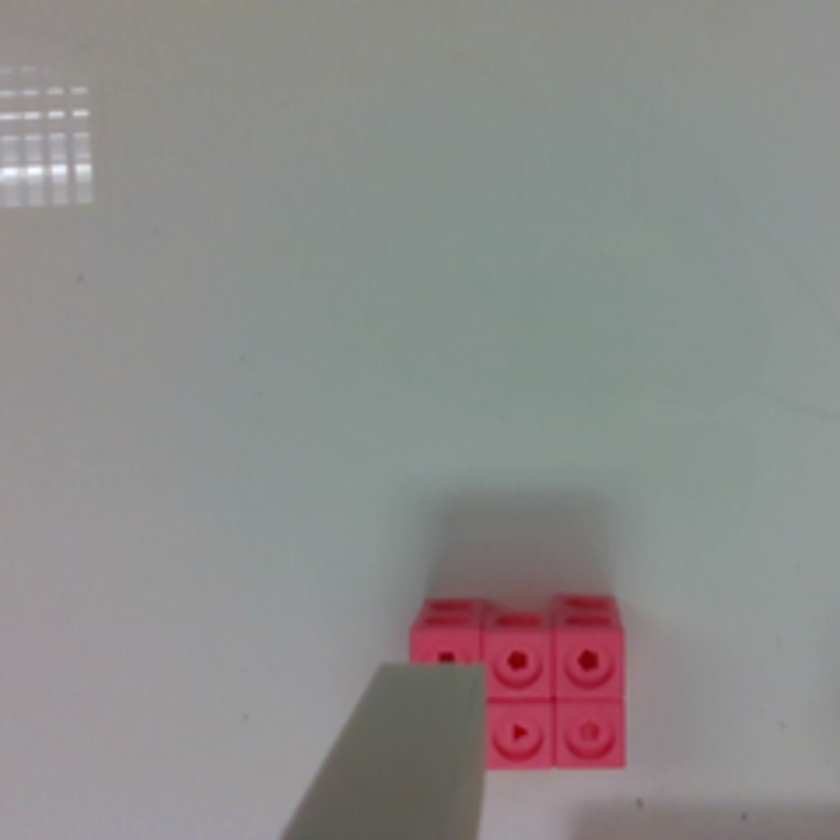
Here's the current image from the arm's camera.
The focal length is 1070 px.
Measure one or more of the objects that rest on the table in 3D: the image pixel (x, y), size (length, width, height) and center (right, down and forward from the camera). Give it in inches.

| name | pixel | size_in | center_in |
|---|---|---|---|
| pink cube block | [589, 645] | [0.9, 0.8, 1.5] | [1.9, 2.5, 12.1] |

